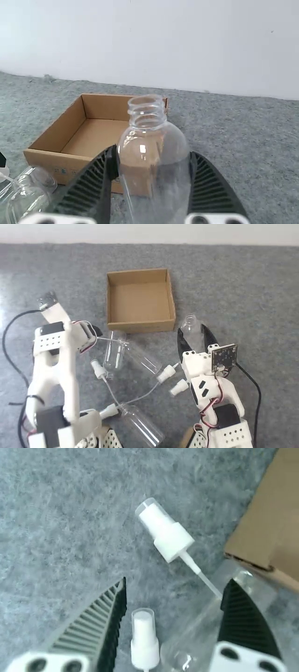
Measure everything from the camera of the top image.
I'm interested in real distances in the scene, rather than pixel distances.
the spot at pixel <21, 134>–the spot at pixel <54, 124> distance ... 11.3cm
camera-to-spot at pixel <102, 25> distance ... 43.1cm
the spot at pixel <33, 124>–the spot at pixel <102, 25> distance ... 23.5cm
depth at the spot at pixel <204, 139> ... 30.8cm
